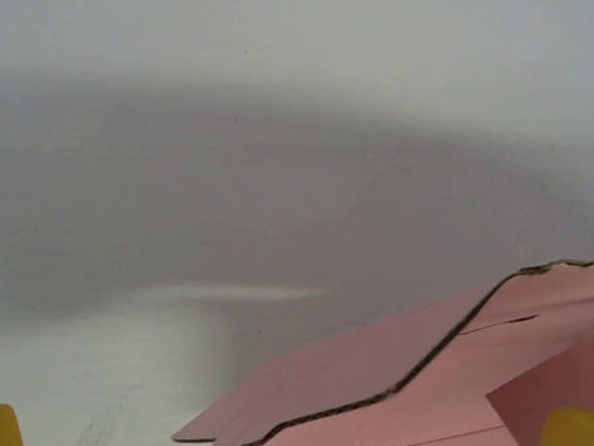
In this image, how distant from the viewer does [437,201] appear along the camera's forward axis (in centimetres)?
26.3

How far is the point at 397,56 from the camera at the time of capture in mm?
280

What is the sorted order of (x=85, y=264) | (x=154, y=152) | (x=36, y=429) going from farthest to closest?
(x=154, y=152)
(x=85, y=264)
(x=36, y=429)

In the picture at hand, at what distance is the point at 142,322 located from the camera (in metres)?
0.19

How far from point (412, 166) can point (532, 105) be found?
0.329 feet

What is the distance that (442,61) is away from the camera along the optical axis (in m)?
0.29

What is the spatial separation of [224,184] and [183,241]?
3.1cm

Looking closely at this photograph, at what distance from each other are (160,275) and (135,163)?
47 mm

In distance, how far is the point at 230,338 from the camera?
8.04 inches

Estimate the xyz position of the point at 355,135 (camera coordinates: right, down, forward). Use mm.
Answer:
(28, -42, 255)

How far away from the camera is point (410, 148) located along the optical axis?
0.27 meters

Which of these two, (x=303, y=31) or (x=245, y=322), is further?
(x=303, y=31)

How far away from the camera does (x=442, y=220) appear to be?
10.28 inches

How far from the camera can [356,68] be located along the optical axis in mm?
267

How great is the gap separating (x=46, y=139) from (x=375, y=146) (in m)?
0.15

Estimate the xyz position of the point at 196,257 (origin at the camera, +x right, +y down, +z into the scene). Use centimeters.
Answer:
(-4.1, 1.4, 20.8)

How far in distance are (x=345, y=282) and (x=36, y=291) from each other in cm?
12.6

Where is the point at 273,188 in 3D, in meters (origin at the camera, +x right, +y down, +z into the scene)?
(-0.011, -0.015, 0.230)

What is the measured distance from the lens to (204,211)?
21.5cm

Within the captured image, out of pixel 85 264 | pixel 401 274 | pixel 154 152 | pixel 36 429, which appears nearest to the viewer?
pixel 36 429

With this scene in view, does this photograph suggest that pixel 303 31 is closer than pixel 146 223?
No

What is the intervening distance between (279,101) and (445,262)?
11.1cm

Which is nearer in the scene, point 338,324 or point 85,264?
point 85,264
